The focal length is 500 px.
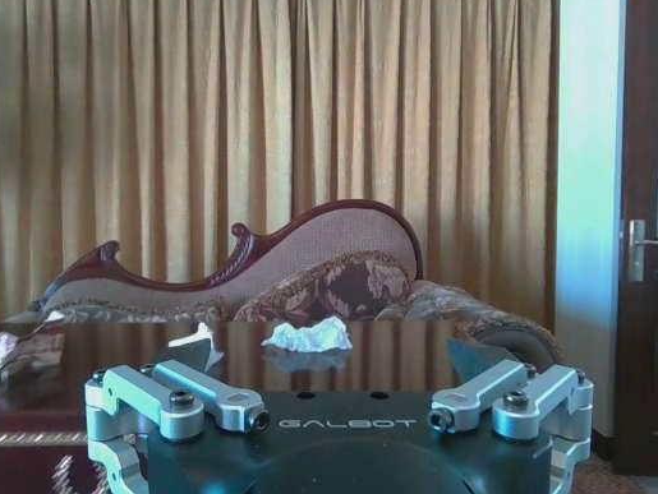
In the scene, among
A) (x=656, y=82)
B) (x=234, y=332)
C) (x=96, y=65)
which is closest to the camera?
(x=234, y=332)

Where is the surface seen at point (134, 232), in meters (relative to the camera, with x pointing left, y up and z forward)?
(1.055, 0.077, 2.666)

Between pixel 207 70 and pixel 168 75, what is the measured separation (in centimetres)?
21.4

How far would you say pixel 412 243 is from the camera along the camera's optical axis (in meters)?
2.26

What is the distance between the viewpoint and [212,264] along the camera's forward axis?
106.03 inches

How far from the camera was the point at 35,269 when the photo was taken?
2.63m

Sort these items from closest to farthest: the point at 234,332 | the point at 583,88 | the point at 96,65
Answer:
the point at 234,332 < the point at 583,88 < the point at 96,65

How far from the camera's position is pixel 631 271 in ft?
6.47

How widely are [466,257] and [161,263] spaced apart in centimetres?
171.5

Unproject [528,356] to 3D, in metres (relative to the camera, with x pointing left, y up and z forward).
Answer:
(-0.528, -0.291, 1.355)

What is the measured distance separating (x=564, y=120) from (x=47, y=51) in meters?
2.65

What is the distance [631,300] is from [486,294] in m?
0.92

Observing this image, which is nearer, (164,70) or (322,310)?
(322,310)

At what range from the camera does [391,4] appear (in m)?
2.74

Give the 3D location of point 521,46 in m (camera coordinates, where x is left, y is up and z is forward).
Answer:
(-1.096, 1.144, 2.849)

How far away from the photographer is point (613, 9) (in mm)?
1992

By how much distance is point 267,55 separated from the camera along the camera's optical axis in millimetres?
2653

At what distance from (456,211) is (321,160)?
82.2 centimetres

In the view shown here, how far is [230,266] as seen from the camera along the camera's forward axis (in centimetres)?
219.4

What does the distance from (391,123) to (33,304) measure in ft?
6.54

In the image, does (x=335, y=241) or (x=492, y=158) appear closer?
(x=335, y=241)

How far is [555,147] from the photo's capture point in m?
2.85

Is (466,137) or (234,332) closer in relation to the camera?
(234,332)
